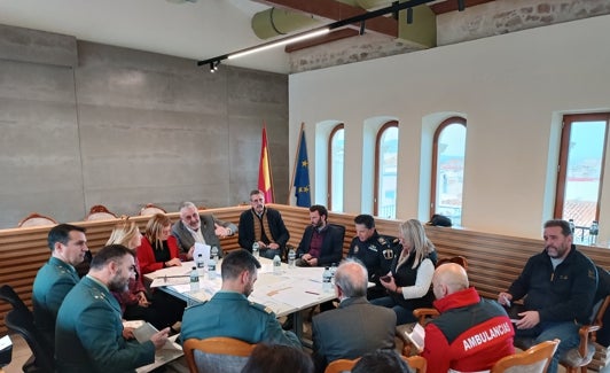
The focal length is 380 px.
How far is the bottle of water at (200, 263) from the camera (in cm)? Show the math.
Edges: (199, 253), (201, 276)
True span: about 21.5 cm
Apparent span = sqrt((201 - 199)^2 + (276 - 253)^2) = 23 px
Depth = focal length * true span / apparent span = 380 * 21.5 / 23 = 355.2 cm
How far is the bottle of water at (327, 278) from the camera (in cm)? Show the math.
Edges: (329, 266), (325, 290)
True span: about 20.3 cm
Apparent span = sqrt((329 - 325)^2 + (290 - 266)^2) = 24 px
Depth = focal length * true span / apparent span = 380 * 20.3 / 24 = 321.4 cm
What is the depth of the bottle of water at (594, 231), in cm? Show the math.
Edges: (594, 220), (594, 245)
True span: about 31.2 cm
Apparent span = 245 - 220 = 25 px
Depth = focal length * true span / apparent span = 380 * 31.2 / 25 = 474.2 cm
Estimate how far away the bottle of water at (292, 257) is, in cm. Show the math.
Edges: (291, 248), (292, 267)
True span: about 18.9 cm
Apparent span = sqrt((292 - 291)^2 + (267 - 248)^2) = 19 px
Depth = focal length * true span / apparent span = 380 * 18.9 / 19 = 378.0 cm
